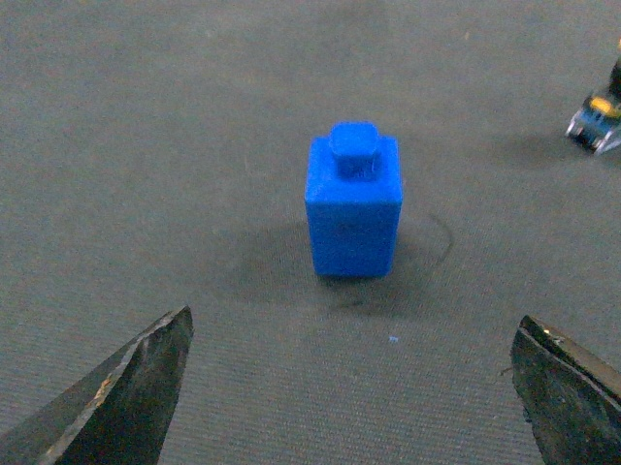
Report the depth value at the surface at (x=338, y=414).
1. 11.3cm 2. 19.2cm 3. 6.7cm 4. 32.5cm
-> 2
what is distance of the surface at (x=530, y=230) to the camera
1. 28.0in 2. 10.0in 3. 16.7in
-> 2
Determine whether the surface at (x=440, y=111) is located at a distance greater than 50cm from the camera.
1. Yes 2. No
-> 2
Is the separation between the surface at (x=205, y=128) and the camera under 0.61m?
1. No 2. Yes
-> 2
